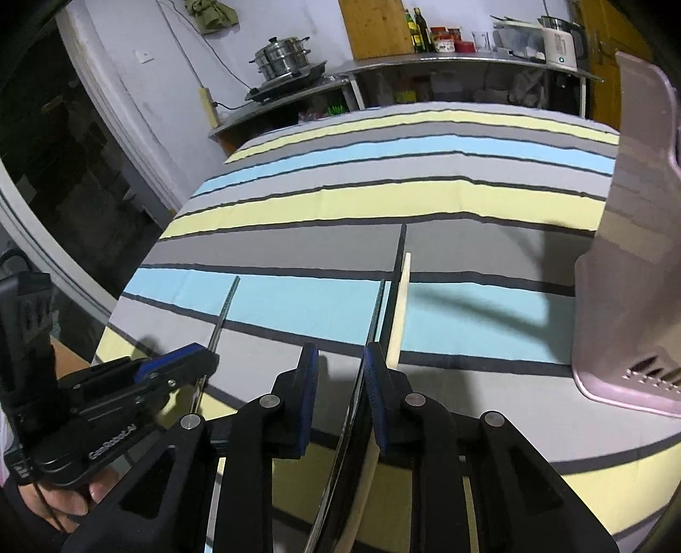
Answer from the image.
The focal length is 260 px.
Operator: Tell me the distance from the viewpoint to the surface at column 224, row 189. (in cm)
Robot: About 35.6 cm from the camera.
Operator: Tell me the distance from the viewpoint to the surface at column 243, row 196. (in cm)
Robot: About 30.9 cm from the camera.
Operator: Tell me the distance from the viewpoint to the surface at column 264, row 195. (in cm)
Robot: About 29.0 cm from the camera.
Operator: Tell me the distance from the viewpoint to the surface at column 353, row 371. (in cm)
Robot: About 13.5 cm from the camera.
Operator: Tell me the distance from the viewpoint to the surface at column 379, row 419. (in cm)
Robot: About 7.5 cm from the camera.
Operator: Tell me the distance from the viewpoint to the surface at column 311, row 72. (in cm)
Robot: About 84.4 cm from the camera.
